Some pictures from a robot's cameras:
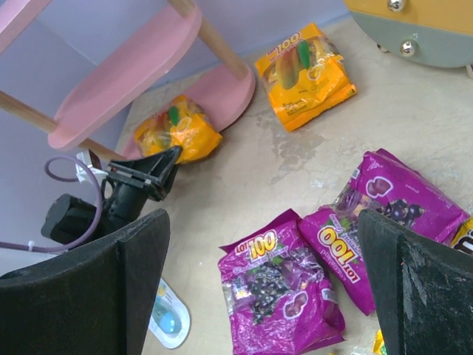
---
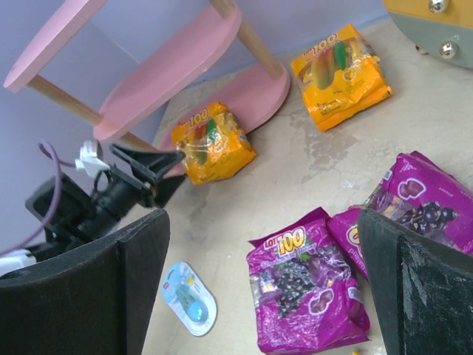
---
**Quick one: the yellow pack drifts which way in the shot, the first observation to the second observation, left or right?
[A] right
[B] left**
[B]

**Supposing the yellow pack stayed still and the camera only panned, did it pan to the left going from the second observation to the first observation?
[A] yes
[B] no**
[A]

